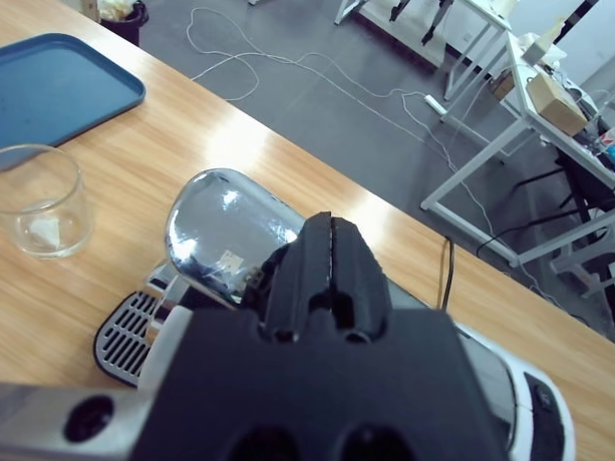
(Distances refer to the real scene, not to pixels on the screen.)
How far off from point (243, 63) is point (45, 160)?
1.992 m

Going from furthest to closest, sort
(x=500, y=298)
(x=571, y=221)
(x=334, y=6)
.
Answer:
(x=334, y=6) → (x=571, y=221) → (x=500, y=298)

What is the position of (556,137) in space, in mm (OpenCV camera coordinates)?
(1075, -402, 1247)

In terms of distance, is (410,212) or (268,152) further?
(410,212)

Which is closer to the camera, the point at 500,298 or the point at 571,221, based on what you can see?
the point at 500,298

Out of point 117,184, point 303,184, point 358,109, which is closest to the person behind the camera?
point 117,184

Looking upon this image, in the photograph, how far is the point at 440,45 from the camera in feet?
11.429

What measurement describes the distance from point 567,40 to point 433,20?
1.516 metres

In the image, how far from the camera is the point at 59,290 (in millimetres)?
273

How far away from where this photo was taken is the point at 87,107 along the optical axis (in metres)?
0.383

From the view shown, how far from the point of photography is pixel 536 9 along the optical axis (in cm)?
317.0

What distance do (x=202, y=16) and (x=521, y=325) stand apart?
2520 millimetres

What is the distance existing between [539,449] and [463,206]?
85.87 inches

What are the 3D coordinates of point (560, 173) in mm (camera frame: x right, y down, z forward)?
(2686, -605, 3057)

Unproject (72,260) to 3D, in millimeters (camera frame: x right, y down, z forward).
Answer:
(-225, 29, 291)

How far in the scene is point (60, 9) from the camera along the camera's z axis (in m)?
0.459

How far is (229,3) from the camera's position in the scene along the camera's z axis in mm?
2315

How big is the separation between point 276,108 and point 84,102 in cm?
158.3

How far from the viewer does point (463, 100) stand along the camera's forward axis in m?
3.037

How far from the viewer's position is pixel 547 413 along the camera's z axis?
0.125 meters

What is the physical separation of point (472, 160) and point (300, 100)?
1.130 m

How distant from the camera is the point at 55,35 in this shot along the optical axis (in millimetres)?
416

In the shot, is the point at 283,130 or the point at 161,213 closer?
the point at 161,213
